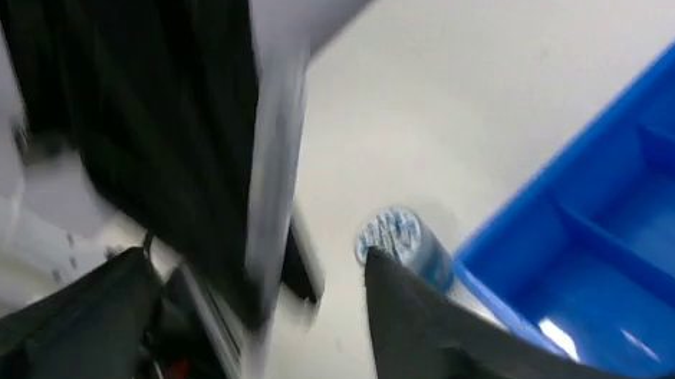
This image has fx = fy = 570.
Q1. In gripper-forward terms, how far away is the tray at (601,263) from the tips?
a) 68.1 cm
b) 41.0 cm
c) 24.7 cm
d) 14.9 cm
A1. d

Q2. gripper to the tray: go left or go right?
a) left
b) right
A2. b

